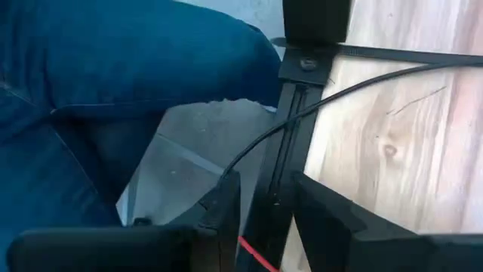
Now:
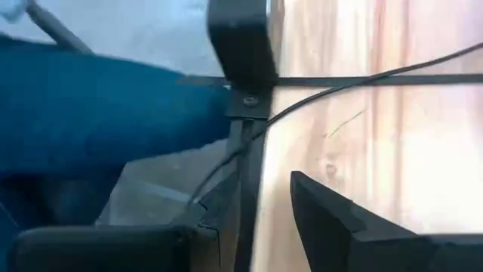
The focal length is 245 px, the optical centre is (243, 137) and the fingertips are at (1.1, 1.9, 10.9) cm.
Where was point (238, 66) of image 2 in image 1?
[303, 23]
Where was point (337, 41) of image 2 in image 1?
[421, 5]
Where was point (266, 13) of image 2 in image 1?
out of view
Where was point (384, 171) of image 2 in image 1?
[454, 160]
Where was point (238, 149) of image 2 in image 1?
[284, 123]
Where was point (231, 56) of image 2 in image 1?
[297, 10]
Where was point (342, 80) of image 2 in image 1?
[419, 56]
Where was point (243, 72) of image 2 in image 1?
[306, 32]
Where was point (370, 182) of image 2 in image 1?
[435, 169]
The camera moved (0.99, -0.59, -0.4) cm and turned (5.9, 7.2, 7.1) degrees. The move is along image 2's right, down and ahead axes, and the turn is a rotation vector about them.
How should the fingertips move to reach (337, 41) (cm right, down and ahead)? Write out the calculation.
In image 1: (421, 5)
Lens distortion: small
With the camera's turn undone = (421, 5) rotated by (-5.9, -7.2, -7.1) degrees = (357, 27)
Parallax in x = 357 - 337 = 20 px
Pixels from centre = 357 - 243 = 114 px
Depth = (focal length * move right - pixels from centre * move ahead) / parallax = (245 * 0.99 - 114 * (-0.4)) / 20 = (242.55 - (-45.6)) / 20 = 288.15 / 20 = 14.4 cm
Right of the camera = (x - centre x) * depth / focal length = (337 - 243) * 14.4 / 245 = 5.5 cm
Down from the camera = (y - centre y) * depth / focal length = (41 - 137) * 14.4 / 245 = -5.6 cm
Offset = (right, down, depth) - fingertips = (5.5, -5.6, 14.4) - (1.1, 1.9, 10.9) = (4.4, -7.5, 3.5) cm
Between the fingers? no
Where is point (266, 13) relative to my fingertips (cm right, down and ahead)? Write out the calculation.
In image 1: out of view, so can't triangulate
Estimated depth ~ 9.0 cm
Right of the camera = (x - centre x) * depth / focal length = (266 - 243) * 9.0 / 245 = 0.8 cm
Down from the camera = (y - centre y) * depth / focal length = (13 - 137) * 9.0 / 245 = -4.6 cm
Offset = (right, down, depth) - fingertips = (0.8, -4.6, 9.0) - (1.1, 1.9, 10.9) = (-0.3, -6.5, -1.9) cm
Between the fingers? no
